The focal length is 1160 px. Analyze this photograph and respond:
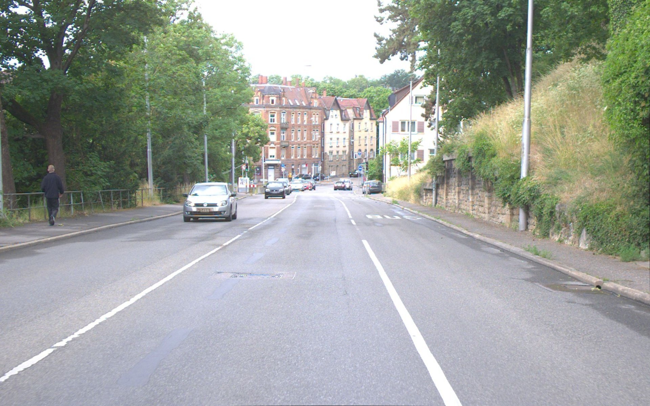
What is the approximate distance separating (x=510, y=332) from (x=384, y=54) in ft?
216

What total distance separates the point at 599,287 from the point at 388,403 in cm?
1049

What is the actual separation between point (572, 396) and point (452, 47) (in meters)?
45.7

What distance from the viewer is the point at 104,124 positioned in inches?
1872

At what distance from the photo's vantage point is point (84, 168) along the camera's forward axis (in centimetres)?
4457

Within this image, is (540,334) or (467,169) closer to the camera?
(540,334)

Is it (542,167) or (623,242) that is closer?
(623,242)

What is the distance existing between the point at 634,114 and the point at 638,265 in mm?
2623

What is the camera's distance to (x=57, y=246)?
26.3 m

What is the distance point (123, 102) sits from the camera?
44.1 metres

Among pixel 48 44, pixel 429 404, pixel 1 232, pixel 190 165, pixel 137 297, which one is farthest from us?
pixel 190 165

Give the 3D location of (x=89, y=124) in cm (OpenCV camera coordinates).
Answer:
(-977, -309, 4853)

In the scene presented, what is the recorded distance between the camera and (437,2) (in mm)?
49446

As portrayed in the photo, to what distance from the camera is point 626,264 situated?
2044 cm

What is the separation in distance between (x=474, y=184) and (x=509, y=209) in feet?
37.4

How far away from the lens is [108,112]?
44.6 metres

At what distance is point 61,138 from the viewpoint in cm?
4307

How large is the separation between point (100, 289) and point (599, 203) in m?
12.9

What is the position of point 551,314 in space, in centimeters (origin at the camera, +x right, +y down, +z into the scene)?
(267, 134, 1354)

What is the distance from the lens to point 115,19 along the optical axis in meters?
44.5

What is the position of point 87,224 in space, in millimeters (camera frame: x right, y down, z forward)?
(-7265, 786, 35861)

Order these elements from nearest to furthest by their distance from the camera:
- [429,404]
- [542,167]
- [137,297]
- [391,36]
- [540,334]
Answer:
[429,404], [540,334], [137,297], [542,167], [391,36]
